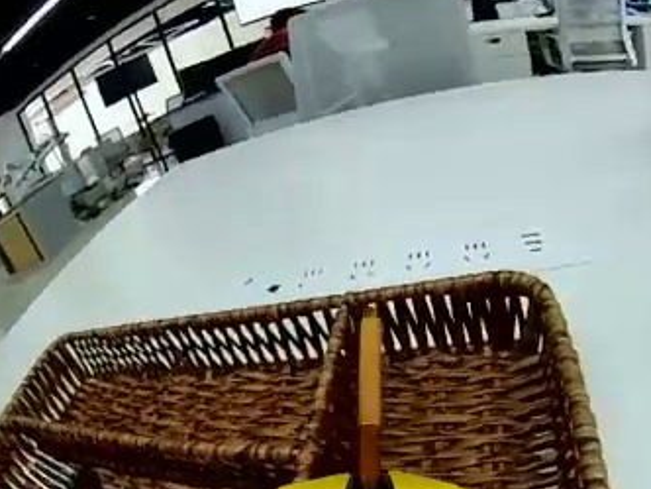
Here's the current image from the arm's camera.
**What is the depth value of the surface at column 165, row 122?
(1) 175.4 cm
(2) 114.5 cm
(3) 268.8 cm
(4) 412.0 cm**
4

**whats closer to the camera the surface at column 442, row 454 or the surface at column 163, row 44
(1) the surface at column 163, row 44
(2) the surface at column 442, row 454**
2

**Give the depth of the surface at column 632, row 181 relative to the camera.
(1) 178.1 cm
(2) 54.9 cm
(3) 30.5 cm
(4) 98.9 cm**
3

**How much is the distance from the surface at column 442, row 454 to the surface at column 165, row 122?
(1) 457.0 cm
(2) 174.8 cm
(3) 282.7 cm**
1

**How far away does the surface at column 185, row 54 sit from the point where this was shot?
(1) 1001.7 cm
(2) 471.6 cm**
2

**Which one is more distant from the lens: the surface at column 502, row 175 or the surface at column 567, row 431?
(1) the surface at column 502, row 175
(2) the surface at column 567, row 431**
1

